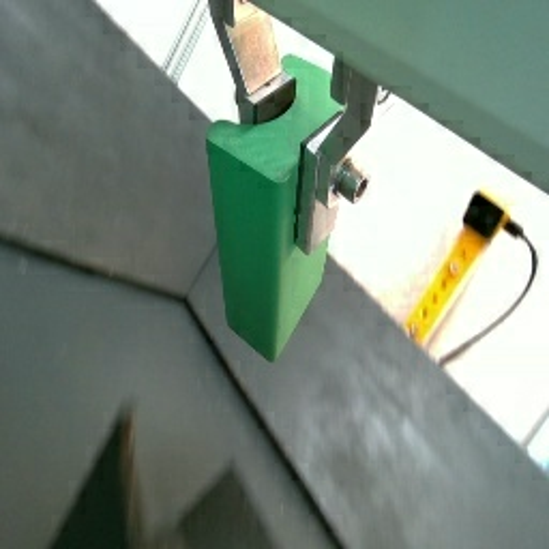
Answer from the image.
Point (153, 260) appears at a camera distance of 382 millimetres.
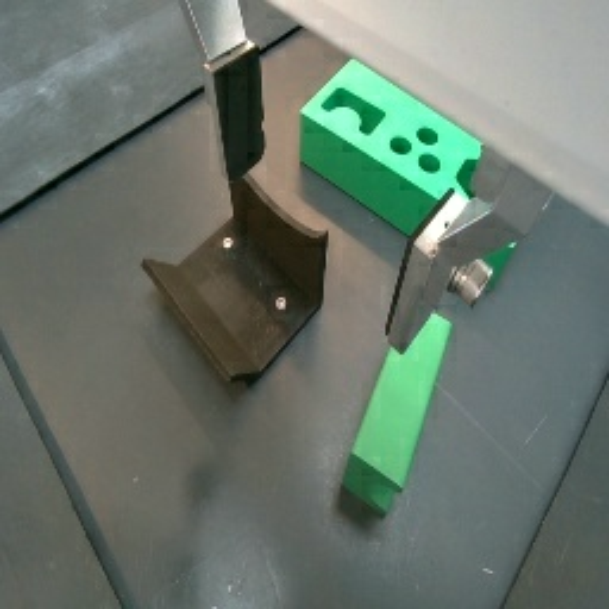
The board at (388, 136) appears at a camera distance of 372 millimetres.
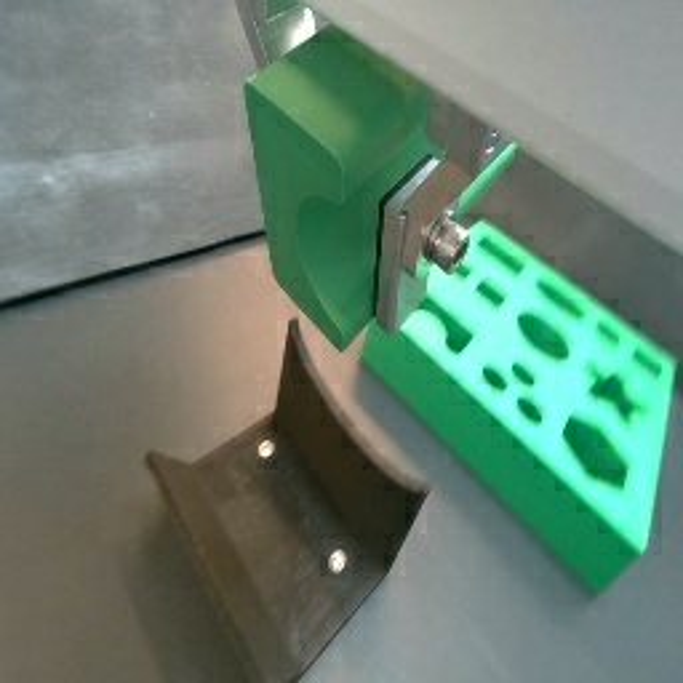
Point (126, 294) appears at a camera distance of 362 millimetres.
